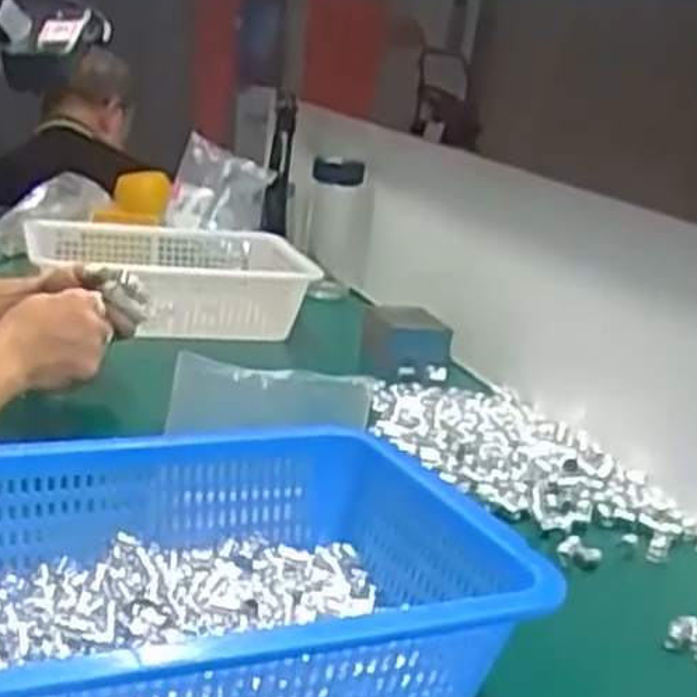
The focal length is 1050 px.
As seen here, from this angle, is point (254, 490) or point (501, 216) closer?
point (254, 490)

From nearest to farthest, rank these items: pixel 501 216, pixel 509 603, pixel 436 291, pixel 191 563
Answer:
pixel 509 603, pixel 191 563, pixel 501 216, pixel 436 291

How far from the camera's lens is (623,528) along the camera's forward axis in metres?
0.80

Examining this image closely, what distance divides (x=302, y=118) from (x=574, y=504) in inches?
37.24

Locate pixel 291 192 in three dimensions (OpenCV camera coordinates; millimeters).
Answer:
(-85, -222, 1551)

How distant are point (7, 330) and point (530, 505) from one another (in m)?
0.42

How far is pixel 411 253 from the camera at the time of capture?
1379 mm

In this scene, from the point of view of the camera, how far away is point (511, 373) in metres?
1.22

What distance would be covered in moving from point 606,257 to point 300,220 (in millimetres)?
671

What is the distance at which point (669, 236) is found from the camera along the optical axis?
852mm

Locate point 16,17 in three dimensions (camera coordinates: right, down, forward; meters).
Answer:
(-0.231, -0.227, 0.746)

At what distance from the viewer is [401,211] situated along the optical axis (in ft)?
4.47

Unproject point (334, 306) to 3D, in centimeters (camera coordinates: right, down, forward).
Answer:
(-1.9, -5.3, 139.5)

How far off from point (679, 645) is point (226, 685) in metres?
0.34

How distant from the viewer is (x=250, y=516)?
2.120ft

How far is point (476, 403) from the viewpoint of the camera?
1041 mm

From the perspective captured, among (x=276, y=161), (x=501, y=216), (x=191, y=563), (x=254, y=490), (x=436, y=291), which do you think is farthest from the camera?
(x=276, y=161)

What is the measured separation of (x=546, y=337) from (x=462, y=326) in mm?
173

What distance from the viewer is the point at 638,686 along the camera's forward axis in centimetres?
60.5

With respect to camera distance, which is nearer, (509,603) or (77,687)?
(77,687)

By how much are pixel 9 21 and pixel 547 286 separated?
59.3 centimetres

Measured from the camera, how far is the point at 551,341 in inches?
44.82

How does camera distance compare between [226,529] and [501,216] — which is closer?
[226,529]
